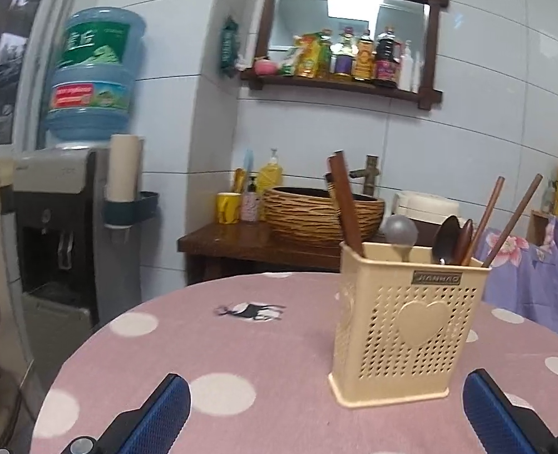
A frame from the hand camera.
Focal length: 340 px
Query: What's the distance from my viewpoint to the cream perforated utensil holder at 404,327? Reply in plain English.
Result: The cream perforated utensil holder at 404,327 appears at a camera distance of 11.1 inches.
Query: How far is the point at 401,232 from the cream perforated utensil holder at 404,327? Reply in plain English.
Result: distance from the point at 401,232 to the cream perforated utensil holder at 404,327 is roughly 4.0 inches
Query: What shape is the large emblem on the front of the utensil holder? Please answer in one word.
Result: Heart
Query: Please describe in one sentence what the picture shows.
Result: A cream utensil holder stands on a table with a pink covering in a white-tiled room, with a water dispenser, a woven basin and a shelf of bottles in the background.
